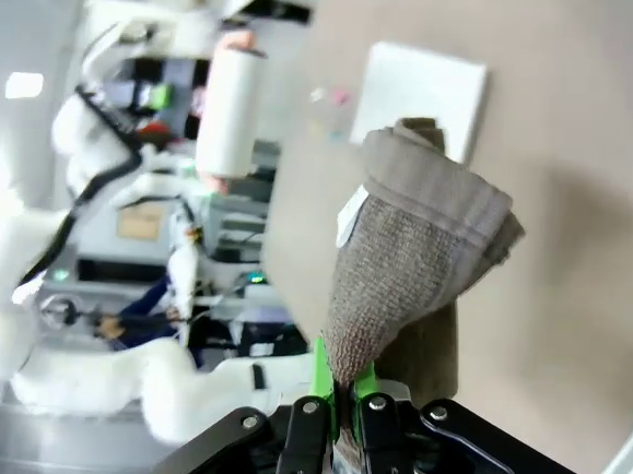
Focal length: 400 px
### camera to the spot at column 471, row 153 distance pls
Use m. No need to be exact.
0.4

### camera to the spot at column 51, row 457 distance pls
Use m. No need to be exact.
2.5

### camera to the spot at column 363, row 352 distance pls
Use m. No need to be exact.
0.1

